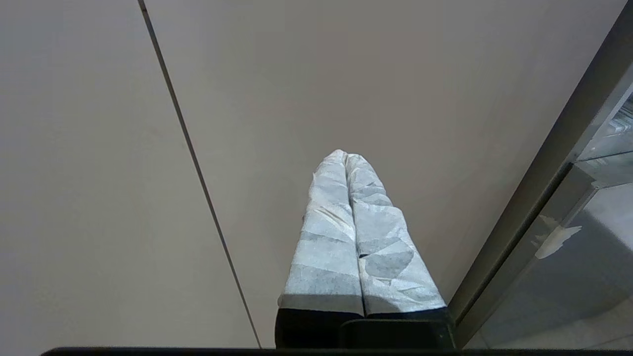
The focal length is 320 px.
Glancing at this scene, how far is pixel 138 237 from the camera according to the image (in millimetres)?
386

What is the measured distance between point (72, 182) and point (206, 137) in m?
0.134

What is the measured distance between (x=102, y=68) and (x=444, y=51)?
12.77 inches

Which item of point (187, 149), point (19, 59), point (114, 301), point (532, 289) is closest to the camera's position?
point (19, 59)

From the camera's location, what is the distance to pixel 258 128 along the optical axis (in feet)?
1.113

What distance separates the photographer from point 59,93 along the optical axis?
25.3 centimetres

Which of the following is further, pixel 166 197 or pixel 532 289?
pixel 532 289

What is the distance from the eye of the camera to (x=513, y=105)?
1.411 feet

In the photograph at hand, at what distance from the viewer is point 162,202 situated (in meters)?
0.363

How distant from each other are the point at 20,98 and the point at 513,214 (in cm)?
70.6

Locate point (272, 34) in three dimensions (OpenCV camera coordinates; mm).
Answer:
(-41, -128, 281)

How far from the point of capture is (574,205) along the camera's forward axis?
497 millimetres

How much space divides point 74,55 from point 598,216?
0.705m

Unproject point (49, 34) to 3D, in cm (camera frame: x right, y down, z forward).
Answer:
(-19.2, -10.4, 22.6)

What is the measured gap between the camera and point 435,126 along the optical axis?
0.416m

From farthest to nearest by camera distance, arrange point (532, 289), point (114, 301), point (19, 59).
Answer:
point (532, 289)
point (114, 301)
point (19, 59)

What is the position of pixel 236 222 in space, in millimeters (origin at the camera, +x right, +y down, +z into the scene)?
(-110, 56, 424)

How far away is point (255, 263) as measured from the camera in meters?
0.504

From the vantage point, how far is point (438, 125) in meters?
0.415

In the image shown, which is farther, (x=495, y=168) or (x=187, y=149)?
(x=495, y=168)

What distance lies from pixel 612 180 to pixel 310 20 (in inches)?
19.38

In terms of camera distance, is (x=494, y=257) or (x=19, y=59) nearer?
(x=19, y=59)

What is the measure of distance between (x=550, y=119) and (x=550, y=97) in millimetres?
47
